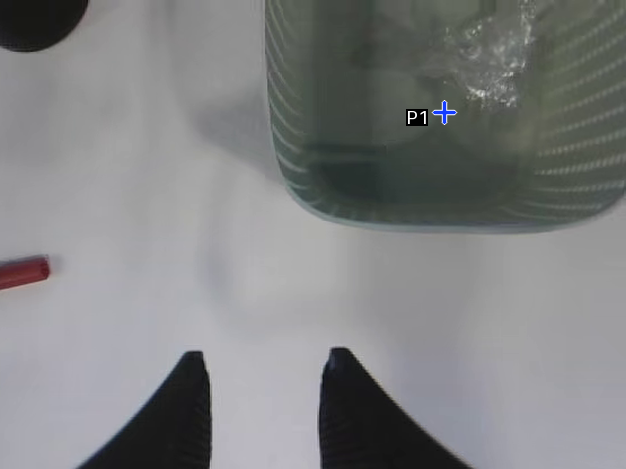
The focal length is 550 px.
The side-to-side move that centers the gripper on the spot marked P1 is 10.6 cm right.
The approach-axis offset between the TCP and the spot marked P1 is 21.1 cm.
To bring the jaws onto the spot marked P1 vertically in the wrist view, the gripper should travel 1.5 cm up.
